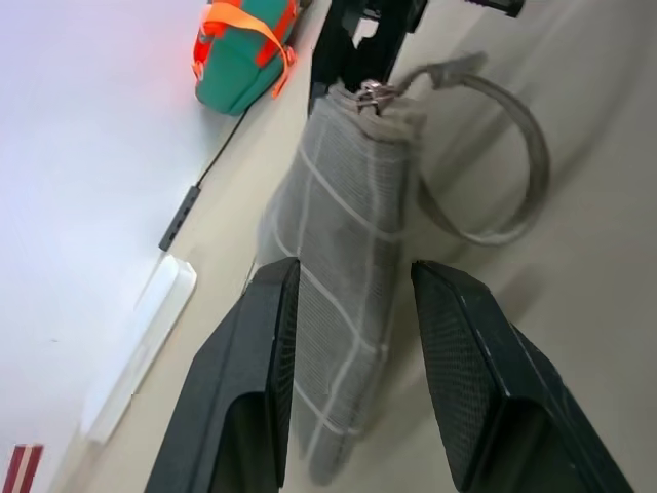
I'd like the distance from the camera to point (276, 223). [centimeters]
Somewhere near 15.6 cm.
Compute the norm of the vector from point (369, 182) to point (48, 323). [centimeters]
It's about 61.8 cm.
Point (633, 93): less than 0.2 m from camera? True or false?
true
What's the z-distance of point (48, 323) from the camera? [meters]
Point (48, 323) sits about 0.560 m away.
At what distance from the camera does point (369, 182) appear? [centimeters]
Approximately 10.3 cm.
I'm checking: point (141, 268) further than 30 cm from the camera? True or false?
true
